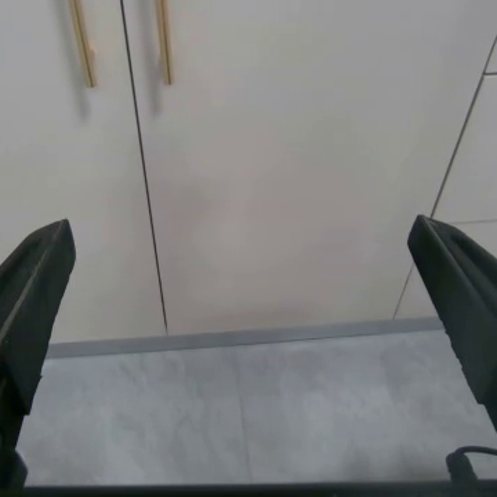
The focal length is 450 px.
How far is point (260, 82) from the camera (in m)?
0.51
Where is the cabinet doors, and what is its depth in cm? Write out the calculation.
Position in the image: (296, 166)
Edge pixels: (148, 166), (445, 166)
Span in pixels = 445 - 148 = 297 px
Actual span ~ 40.7 cm
Distance from the camera = focal length * actual span / span in pixels = 450 * 40.7 / 297 = 61.7 cm
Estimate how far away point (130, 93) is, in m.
0.51
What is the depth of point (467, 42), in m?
0.50
